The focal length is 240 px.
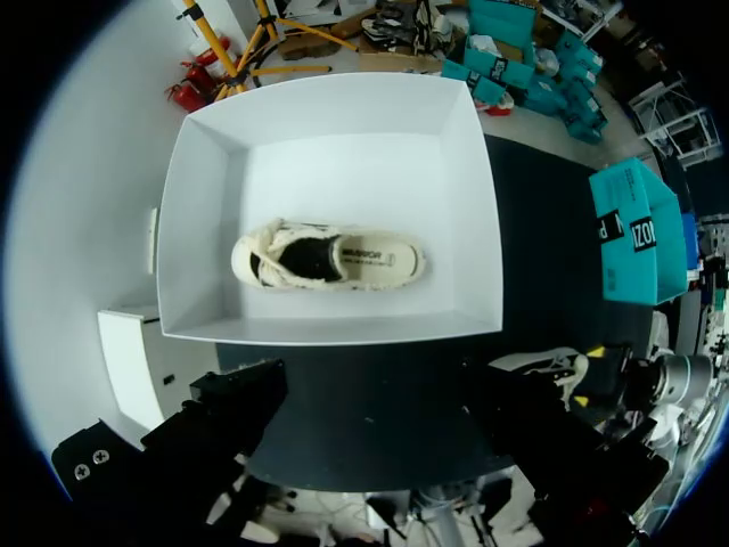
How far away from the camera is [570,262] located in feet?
1.144

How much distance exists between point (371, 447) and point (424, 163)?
48.2 cm

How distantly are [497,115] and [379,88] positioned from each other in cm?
133.6

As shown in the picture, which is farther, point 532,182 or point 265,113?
point 532,182

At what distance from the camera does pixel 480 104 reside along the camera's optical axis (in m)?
0.980

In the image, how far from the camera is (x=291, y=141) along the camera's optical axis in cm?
33.9

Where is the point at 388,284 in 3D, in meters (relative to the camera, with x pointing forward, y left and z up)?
(0.303, -0.022, -0.005)

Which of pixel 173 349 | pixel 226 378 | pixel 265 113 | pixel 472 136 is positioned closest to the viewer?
pixel 226 378

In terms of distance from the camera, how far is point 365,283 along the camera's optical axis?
30.8cm

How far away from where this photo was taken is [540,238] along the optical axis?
34.8 cm

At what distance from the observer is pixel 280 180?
0.340 meters

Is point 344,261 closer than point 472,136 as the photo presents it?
No

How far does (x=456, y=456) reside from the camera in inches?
13.75

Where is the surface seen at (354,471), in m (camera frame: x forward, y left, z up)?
(0.348, 0.032, -0.360)

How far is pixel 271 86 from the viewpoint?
20.4 centimetres

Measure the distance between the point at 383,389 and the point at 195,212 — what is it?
390 mm

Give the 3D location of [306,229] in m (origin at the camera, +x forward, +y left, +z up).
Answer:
(0.270, 0.075, 0.059)

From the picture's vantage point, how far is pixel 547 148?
108.3 centimetres

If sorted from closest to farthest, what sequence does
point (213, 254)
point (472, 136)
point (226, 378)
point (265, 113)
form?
point (226, 378) < point (472, 136) < point (265, 113) < point (213, 254)

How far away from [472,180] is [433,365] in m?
0.267

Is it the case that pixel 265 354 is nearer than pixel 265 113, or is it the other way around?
pixel 265 113

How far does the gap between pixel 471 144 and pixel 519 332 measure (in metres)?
0.306

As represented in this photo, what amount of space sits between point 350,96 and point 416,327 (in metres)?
0.302
